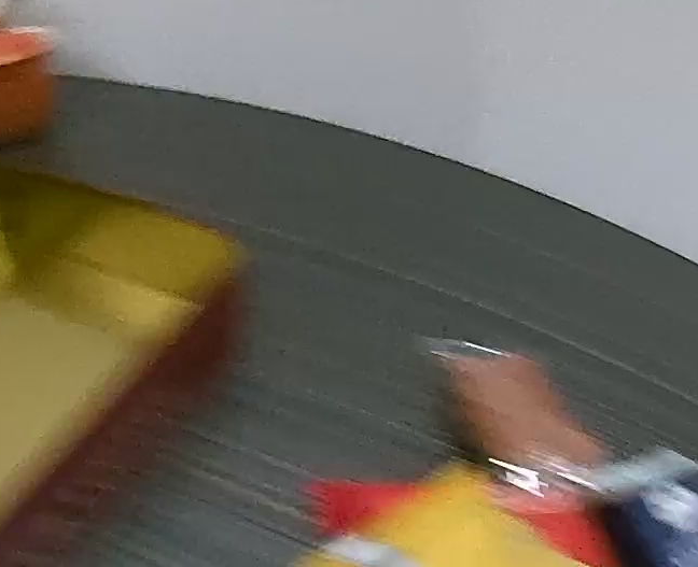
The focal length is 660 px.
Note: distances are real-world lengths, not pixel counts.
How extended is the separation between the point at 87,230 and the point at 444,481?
18.8 centimetres

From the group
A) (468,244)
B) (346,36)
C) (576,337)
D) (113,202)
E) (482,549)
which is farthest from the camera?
(346,36)

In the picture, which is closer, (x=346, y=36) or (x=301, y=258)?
(x=301, y=258)

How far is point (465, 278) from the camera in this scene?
1.134 ft

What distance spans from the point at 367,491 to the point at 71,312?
15.1cm

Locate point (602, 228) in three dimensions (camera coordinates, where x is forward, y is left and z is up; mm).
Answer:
(423, -169, 44)

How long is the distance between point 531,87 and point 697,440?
0.232m

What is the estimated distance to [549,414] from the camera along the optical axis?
241 millimetres

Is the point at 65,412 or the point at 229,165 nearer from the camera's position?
the point at 65,412

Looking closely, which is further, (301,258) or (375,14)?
(375,14)

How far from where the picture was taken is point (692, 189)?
39.9 centimetres

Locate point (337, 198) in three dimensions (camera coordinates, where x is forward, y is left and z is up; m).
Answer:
(0.388, 0.005, 0.050)

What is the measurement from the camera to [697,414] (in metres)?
0.302

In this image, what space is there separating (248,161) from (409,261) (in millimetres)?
127

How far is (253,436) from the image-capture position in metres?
0.243

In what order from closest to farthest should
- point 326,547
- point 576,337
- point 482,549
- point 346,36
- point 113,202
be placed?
point 482,549 < point 326,547 < point 113,202 < point 576,337 < point 346,36

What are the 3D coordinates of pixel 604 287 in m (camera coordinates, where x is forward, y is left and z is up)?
(0.368, -0.148, 0.005)

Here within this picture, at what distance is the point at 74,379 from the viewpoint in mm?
246

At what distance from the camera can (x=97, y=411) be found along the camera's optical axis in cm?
17.5

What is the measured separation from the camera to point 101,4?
0.461 metres

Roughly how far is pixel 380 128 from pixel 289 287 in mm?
188

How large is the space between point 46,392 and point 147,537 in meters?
0.077

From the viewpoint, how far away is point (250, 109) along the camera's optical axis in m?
0.473
